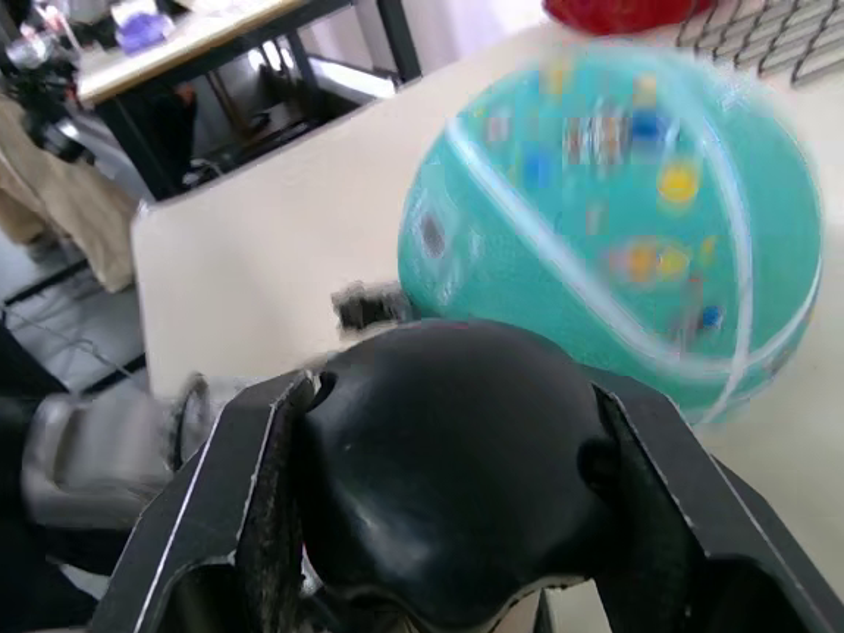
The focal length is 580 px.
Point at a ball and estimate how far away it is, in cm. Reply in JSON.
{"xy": [617, 204], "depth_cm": 17.6}
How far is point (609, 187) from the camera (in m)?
0.177
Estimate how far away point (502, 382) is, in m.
0.072
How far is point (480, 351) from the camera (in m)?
0.076
